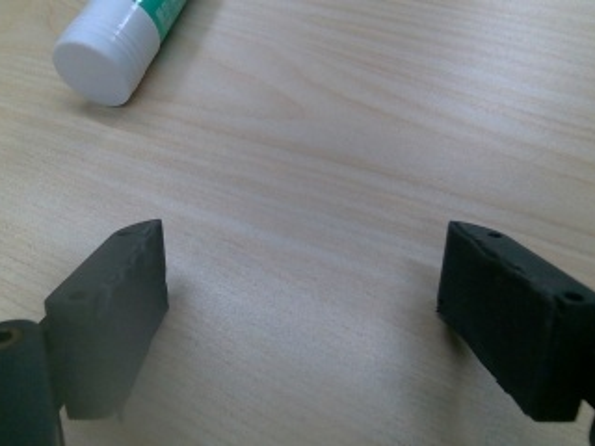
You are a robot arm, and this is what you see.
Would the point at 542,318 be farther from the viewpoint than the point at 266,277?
no
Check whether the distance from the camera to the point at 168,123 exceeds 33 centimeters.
no
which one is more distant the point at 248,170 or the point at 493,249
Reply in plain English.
As for the point at 248,170 and the point at 493,249, the farther away is the point at 248,170.
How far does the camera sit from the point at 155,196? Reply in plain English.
Looking through the camera, the point at 155,196 is about 12.0 centimeters away.
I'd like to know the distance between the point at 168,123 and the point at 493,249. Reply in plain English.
Measured point to point, the point at 168,123 and the point at 493,249 are 10.6 centimeters apart.
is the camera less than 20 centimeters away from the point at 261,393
yes
